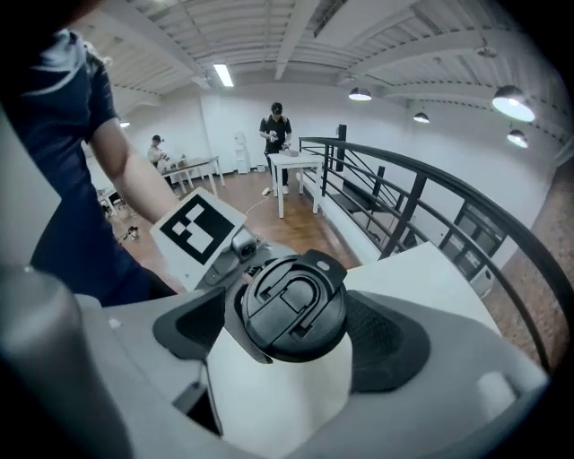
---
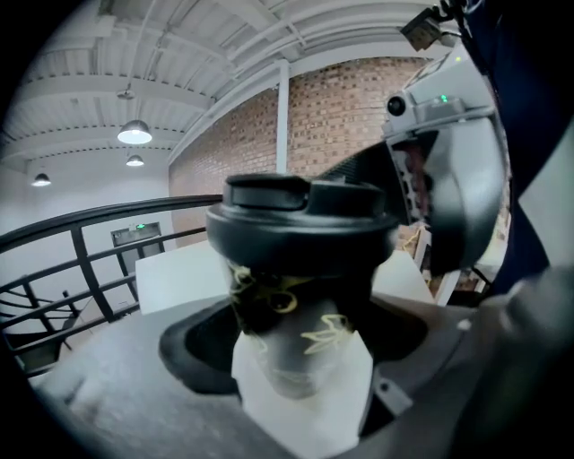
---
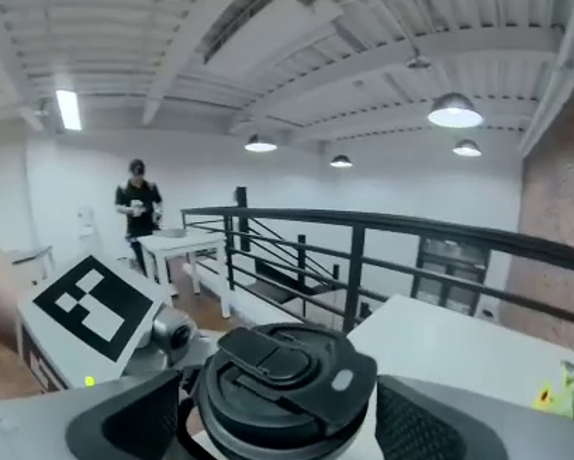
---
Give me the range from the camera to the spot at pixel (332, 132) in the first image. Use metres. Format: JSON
{"estimate_m": 3.51}

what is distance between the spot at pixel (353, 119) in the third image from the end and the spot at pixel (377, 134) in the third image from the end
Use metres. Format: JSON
{"estimate_m": 1.07}

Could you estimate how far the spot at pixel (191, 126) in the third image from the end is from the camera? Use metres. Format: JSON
{"estimate_m": 2.76}

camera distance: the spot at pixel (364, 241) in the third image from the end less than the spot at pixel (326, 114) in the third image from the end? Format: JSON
{"estimate": true}

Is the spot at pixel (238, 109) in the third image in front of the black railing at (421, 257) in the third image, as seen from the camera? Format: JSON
{"estimate": true}

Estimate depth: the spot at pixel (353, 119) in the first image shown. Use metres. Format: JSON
{"estimate_m": 3.27}

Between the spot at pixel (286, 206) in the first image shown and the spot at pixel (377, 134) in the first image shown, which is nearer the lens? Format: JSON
{"estimate": "spot at pixel (286, 206) in the first image shown"}

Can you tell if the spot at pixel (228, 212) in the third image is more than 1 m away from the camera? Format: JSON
{"estimate": true}

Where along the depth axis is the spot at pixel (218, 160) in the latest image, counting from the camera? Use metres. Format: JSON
{"estimate_m": 4.34}

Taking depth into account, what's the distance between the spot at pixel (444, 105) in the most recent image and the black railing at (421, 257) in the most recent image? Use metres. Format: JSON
{"estimate_m": 4.04}

